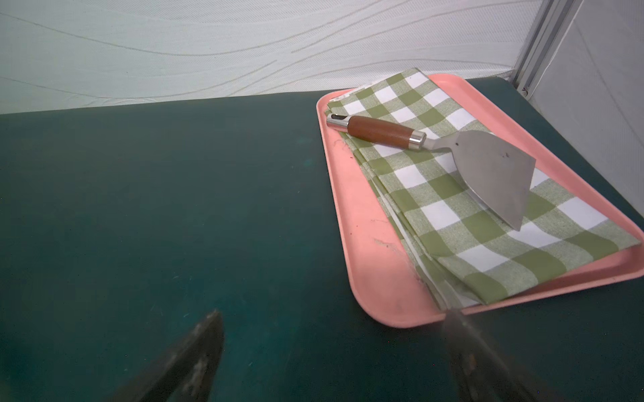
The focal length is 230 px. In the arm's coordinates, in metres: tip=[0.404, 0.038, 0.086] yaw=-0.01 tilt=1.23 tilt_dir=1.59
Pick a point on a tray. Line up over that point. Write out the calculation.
Tray: at (390, 290)
Spot straight below the gripper: (338, 362)
Error right in the image: about 0.040 m
Error up in the image: about 0.040 m
Image right, in the arm's axes = (cos(yaw), sin(yaw)) = (cos(-0.01), sin(-0.01)) = (1.000, -0.010)
Image up, in the arm's axes = (-sin(yaw), cos(yaw)) = (0.010, 1.000)
Move = error right * image right + error up * image up = 0.040 * (1.000, -0.010) + 0.040 * (0.010, 1.000) = (0.040, 0.040) m
Goal = tip + move = (0.404, 0.038) + (0.040, 0.040) = (0.444, 0.078) m
Distance to move = sqrt(0.040^2 + 0.040^2) = 0.057 m
Lined up already (within 0.02 m)? 0.057 >= 0.02, so no
